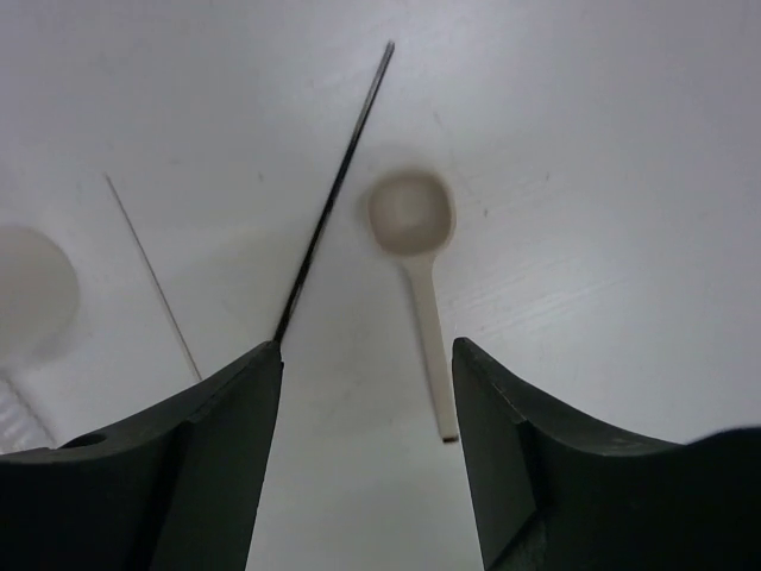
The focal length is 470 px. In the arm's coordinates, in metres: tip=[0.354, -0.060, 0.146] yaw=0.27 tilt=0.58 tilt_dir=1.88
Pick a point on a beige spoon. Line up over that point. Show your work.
Beige spoon: at (410, 208)
Spot straight below the gripper: (379, 262)
Error right in the image ≈ 0.017 m
Error up in the image ≈ 0.029 m
Image right, in the arm's axes = (cos(yaw), sin(yaw)) = (cos(0.27), sin(0.27)) = (0.964, 0.267)
Image up, in the arm's axes = (-sin(yaw), cos(yaw)) = (-0.267, 0.964)
Move = error right × image right + error up × image up = 0.017 × (0.964, 0.267) + 0.029 × (-0.267, 0.964) = (0.009, 0.032) m
New position = tip + move = (0.354, -0.060) + (0.009, 0.032) = (0.363, -0.028) m
Length of the move = √(0.009² + 0.032²) = 0.033 m
Lined up to begin with (within 0.02 m)? 0.033 ≥ 0.02, so no
